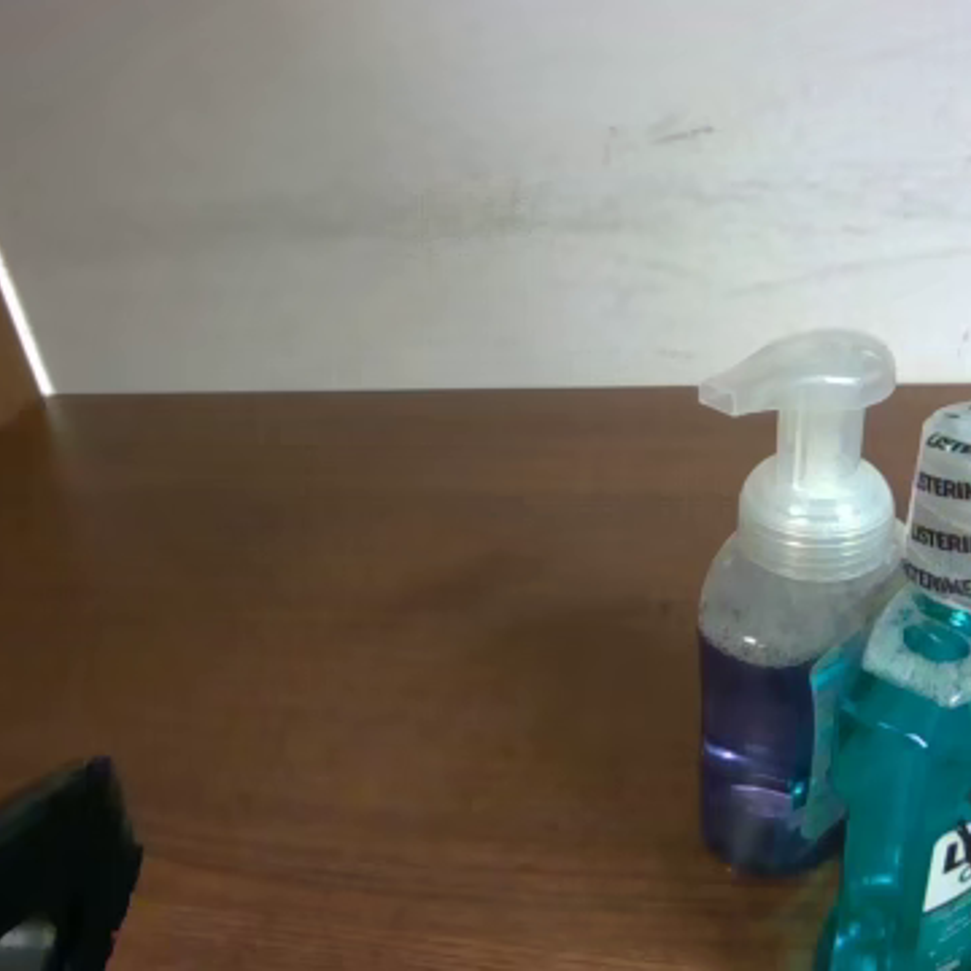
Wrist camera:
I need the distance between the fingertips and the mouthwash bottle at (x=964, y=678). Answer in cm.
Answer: Around 10.1 centimetres
